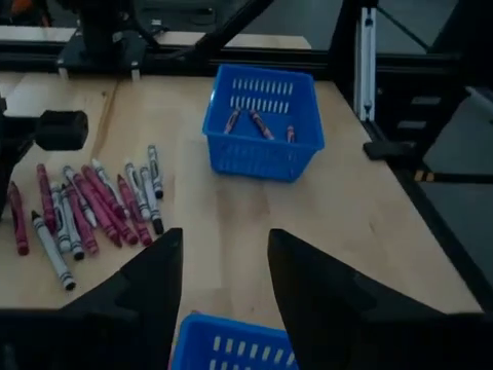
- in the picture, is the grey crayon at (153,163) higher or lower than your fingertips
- Higher
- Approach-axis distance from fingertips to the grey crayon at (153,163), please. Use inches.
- 9.4 in
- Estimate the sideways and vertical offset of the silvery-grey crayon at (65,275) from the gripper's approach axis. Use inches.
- Left 4.4 in / down 3.7 in
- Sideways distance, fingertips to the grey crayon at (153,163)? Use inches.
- Left 2.3 in
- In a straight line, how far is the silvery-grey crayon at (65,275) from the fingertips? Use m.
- 0.188 m
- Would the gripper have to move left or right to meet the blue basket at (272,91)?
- Right
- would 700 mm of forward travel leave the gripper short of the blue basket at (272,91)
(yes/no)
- No
